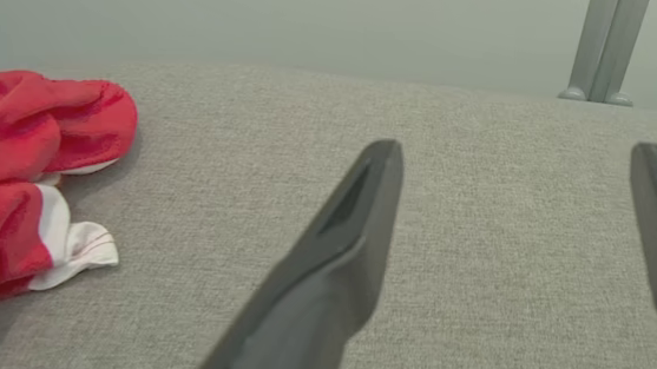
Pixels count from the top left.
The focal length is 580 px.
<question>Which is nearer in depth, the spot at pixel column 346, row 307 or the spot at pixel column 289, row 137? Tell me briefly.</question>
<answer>The spot at pixel column 346, row 307, it seems.</answer>
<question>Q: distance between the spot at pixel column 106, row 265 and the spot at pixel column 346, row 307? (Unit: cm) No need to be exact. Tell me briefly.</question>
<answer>Close to 22 cm.</answer>
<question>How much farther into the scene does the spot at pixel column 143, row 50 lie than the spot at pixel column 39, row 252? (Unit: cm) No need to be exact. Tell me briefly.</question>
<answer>54 cm behind.</answer>
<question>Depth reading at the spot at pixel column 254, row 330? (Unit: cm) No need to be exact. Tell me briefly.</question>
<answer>About 7 cm from the camera.</answer>
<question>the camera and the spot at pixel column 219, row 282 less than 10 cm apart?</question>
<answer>nope</answer>
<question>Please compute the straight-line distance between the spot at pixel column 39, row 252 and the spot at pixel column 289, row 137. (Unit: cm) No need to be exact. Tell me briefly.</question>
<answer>I'd say 14 cm.</answer>
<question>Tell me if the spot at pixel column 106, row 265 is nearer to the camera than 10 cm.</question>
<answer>nope</answer>
